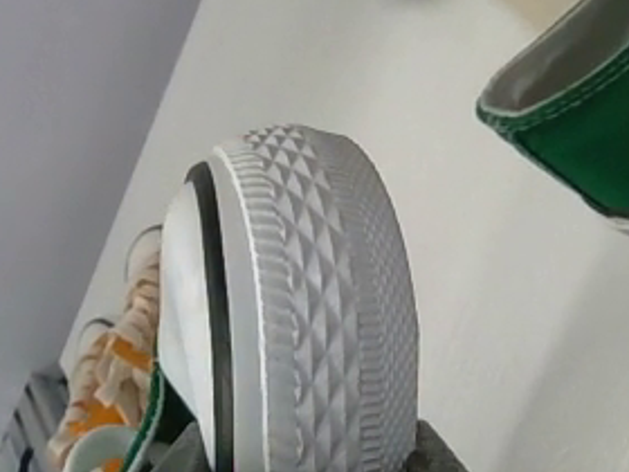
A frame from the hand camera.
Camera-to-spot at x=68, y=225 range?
87 cm.
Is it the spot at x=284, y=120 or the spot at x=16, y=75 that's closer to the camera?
The spot at x=284, y=120.
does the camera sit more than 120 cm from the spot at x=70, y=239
No.
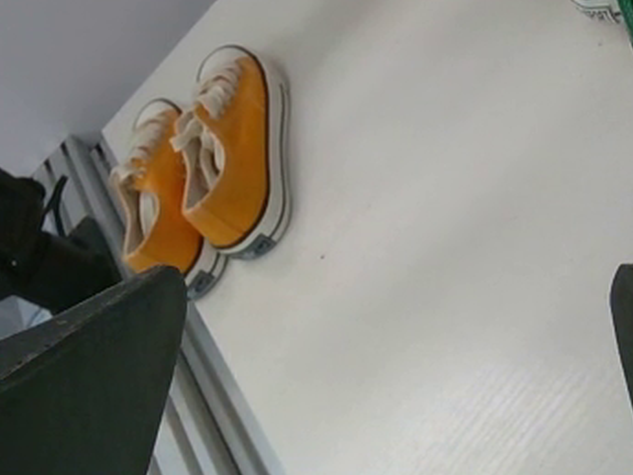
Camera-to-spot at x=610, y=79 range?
43 cm.
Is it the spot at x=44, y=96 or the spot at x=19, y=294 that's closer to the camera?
The spot at x=19, y=294.
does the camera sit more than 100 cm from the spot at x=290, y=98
No.
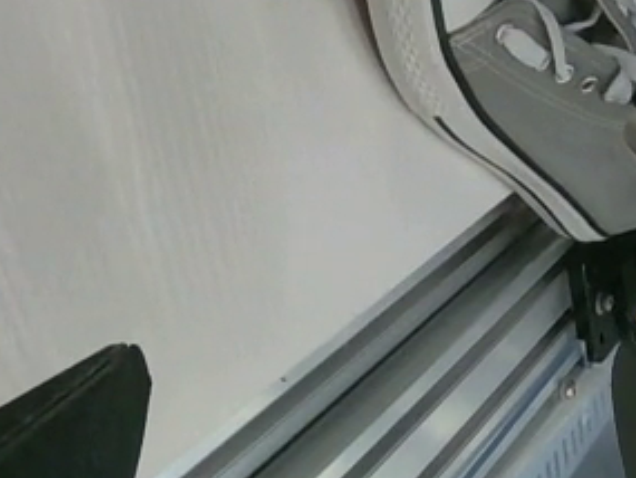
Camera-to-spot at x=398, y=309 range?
34 cm.
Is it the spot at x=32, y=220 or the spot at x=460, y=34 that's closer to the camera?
The spot at x=32, y=220.
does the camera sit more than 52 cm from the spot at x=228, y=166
No.
